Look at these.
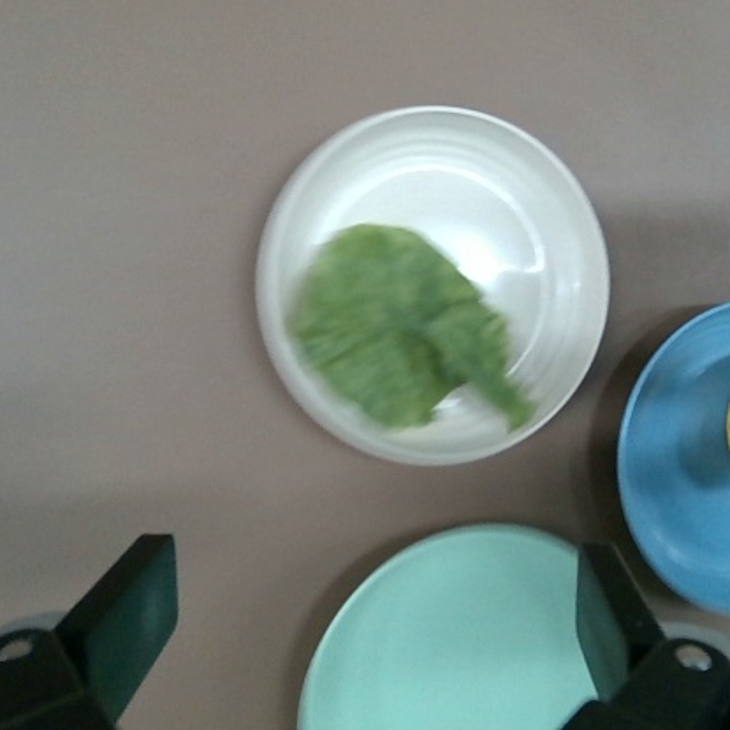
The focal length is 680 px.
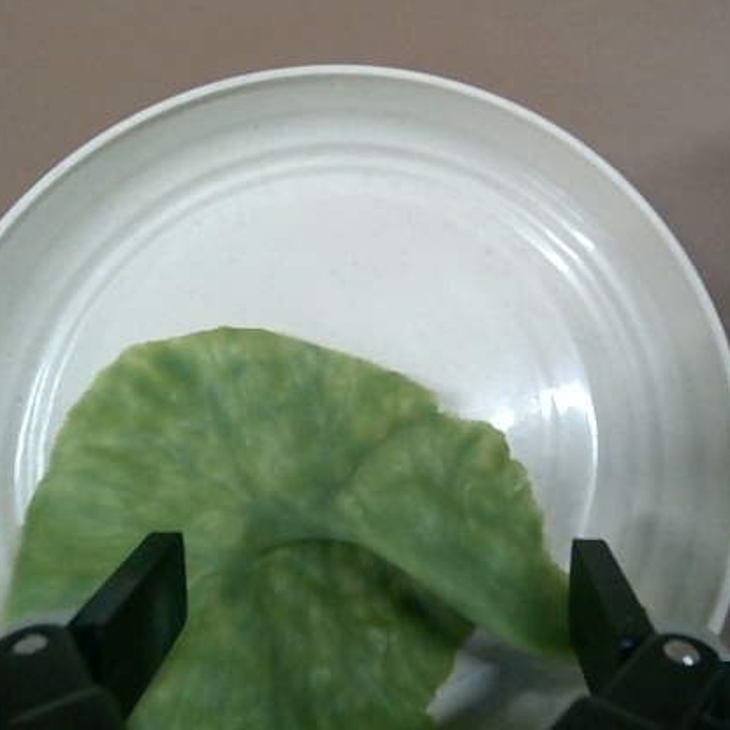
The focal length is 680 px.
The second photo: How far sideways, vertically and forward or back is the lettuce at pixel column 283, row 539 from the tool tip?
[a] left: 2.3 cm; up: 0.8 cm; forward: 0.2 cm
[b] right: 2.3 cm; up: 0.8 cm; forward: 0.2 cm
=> [a] left: 2.3 cm; up: 0.8 cm; forward: 0.2 cm
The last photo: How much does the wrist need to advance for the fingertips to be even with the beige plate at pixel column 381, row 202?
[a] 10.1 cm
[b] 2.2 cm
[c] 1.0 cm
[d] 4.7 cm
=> [d] 4.7 cm
